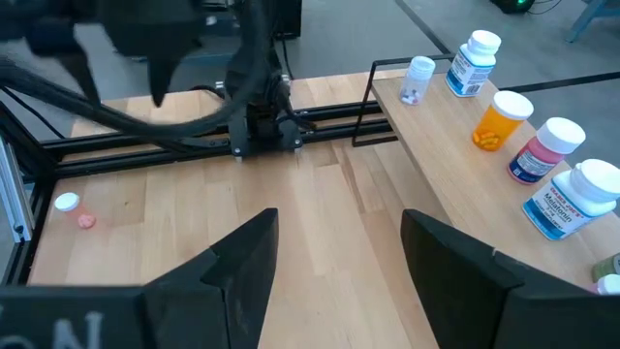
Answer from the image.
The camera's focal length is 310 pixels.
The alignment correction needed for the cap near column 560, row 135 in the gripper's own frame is 25.1 centimeters right and 2.2 centimeters down.
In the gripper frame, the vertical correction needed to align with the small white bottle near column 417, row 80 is 2.2 centimeters up.
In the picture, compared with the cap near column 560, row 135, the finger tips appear lower.
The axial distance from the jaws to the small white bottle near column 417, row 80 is 35.2 centimeters.
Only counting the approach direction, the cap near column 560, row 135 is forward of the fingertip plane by 22.0 centimeters.
